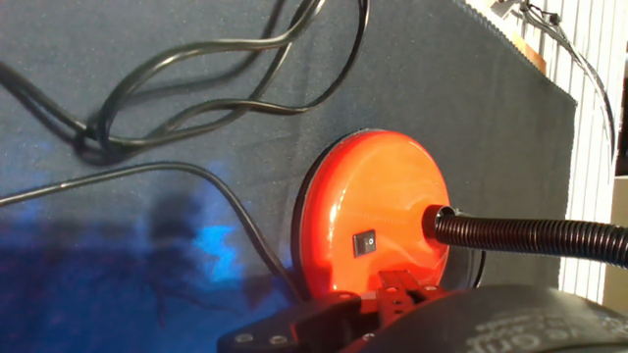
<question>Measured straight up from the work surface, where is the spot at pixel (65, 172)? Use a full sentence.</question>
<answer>Relative to the work surface, the height of the spot at pixel (65, 172) is 0.0 cm.</answer>
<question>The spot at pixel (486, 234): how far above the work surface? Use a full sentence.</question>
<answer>The spot at pixel (486, 234) is 7.6 cm above the work surface.</answer>
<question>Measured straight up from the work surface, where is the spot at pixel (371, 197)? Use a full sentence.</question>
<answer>Relative to the work surface, the height of the spot at pixel (371, 197) is 2.7 cm.</answer>
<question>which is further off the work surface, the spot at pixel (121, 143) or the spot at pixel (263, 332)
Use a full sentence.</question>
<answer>Of the spot at pixel (121, 143) and the spot at pixel (263, 332), the spot at pixel (263, 332) is higher.</answer>
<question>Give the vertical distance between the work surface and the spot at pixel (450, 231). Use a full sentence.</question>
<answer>Relative to the work surface, the height of the spot at pixel (450, 231) is 4.9 cm.</answer>
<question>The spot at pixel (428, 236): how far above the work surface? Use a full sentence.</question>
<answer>The spot at pixel (428, 236) is 3.0 cm above the work surface.</answer>
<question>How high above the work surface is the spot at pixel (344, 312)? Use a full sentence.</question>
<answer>The spot at pixel (344, 312) is 12.6 cm above the work surface.</answer>
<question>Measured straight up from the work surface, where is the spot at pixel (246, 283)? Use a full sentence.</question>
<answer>Relative to the work surface, the height of the spot at pixel (246, 283) is 0.0 cm.</answer>
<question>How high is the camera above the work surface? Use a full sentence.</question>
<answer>The camera is 22.0 cm above the work surface.</answer>
